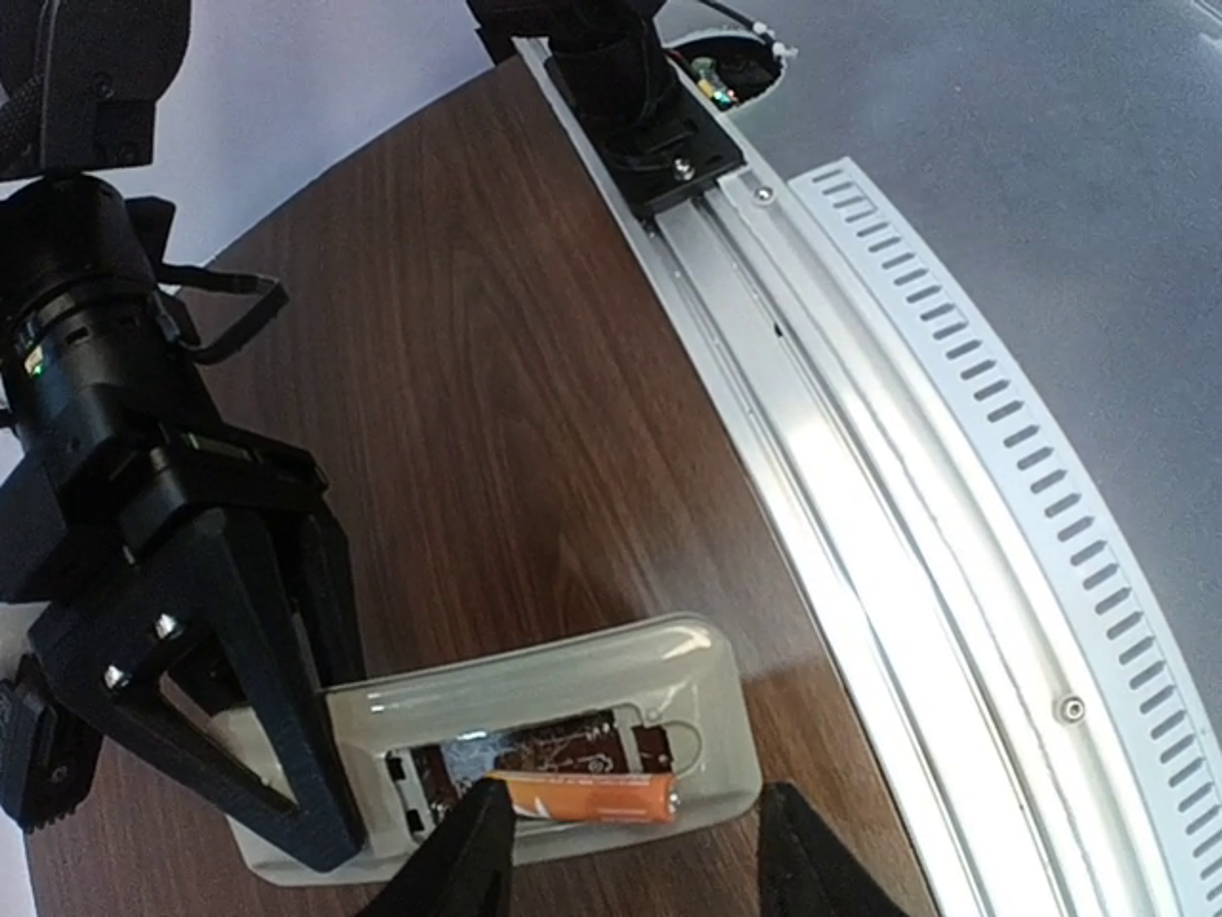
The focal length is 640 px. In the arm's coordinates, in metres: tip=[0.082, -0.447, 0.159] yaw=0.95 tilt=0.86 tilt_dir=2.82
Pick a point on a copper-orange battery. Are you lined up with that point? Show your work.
Copper-orange battery: at (558, 797)
Going straight down, the gripper lands at: (671, 795)
Offset right in the picture ≈ -0.022 m
Offset up in the picture ≈ -0.001 m
Picture right, in the arm's axes = (cos(yaw), sin(yaw)) = (cos(0.95), sin(0.95)) = (0.582, 0.813)
Picture up, in the arm's axes = (-sin(yaw), cos(yaw)) = (-0.813, 0.582)
Move = offset right × picture right + offset up × picture up = -0.022 × (0.582, 0.813) + (-0.001) × (-0.813, 0.582) = (-0.012, -0.018) m
Target = tip + move = (0.082, -0.447) + (-0.012, -0.018) = (0.070, -0.465) m
Length of the move = √((-0.012)² + (-0.018)²) = 0.022 m
Lined up (within 0.02 m)? 0.022 ≥ 0.02, so no
